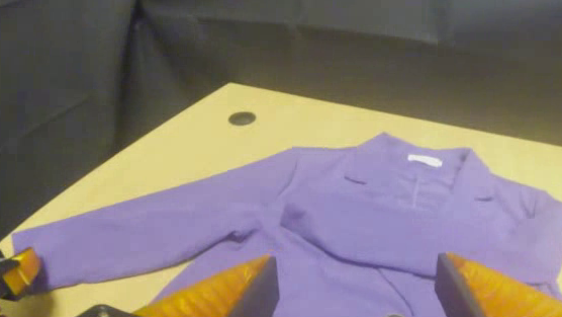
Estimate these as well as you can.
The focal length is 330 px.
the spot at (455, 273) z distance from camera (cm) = 11.7
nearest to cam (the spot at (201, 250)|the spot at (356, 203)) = spot at (201, 250)
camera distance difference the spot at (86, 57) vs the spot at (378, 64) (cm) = 24.0
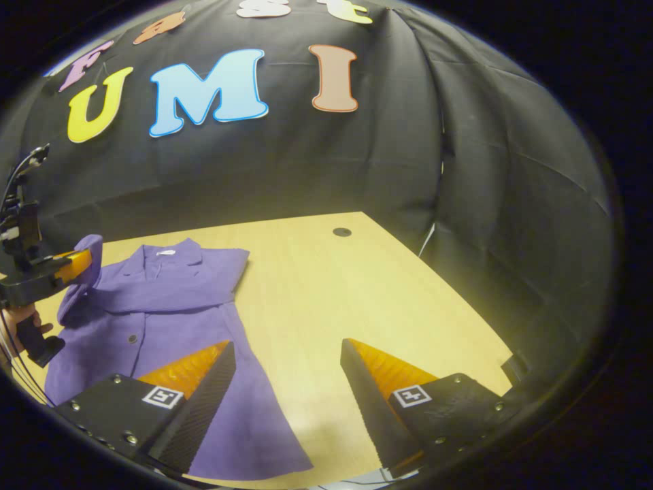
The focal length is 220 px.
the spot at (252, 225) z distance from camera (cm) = 64.6
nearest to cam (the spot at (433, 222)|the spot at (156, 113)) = spot at (156, 113)
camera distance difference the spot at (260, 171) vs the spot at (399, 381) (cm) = 49.9
